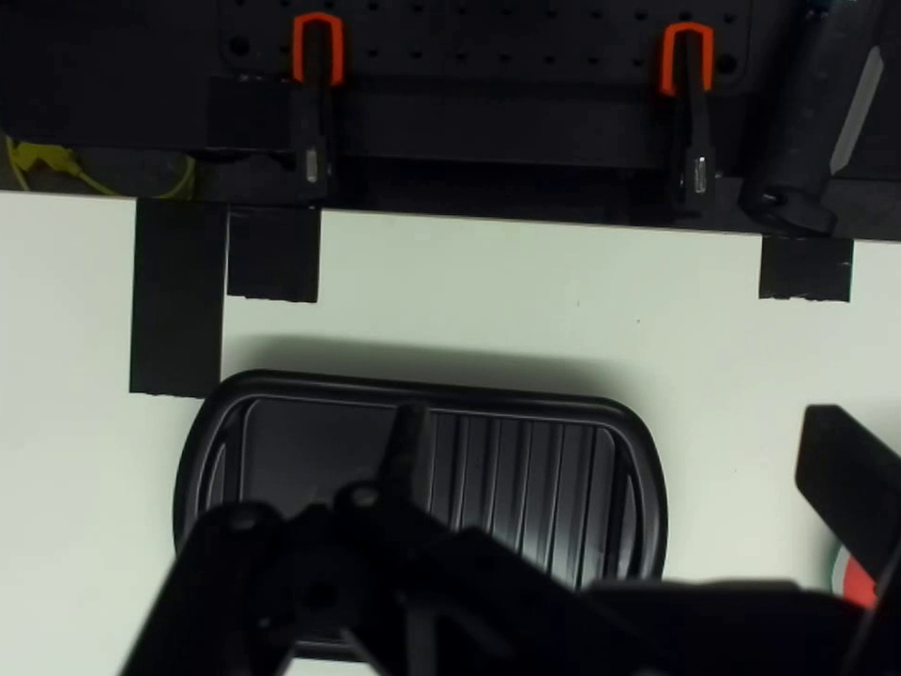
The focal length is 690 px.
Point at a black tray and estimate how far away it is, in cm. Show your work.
Pixel: (539, 472)
Edges: (183, 452), (665, 500)
Apparent size = sqrt((665 - 183)^2 + (500 - 452)^2) = 484 px
Physical size: about 25.2 cm
Distance = focal length * physical size / apparent size = 690 * 25.2 / 484 = 35.9 cm
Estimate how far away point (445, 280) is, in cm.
37.5
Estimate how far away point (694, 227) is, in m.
0.402
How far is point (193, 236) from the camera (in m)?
0.372
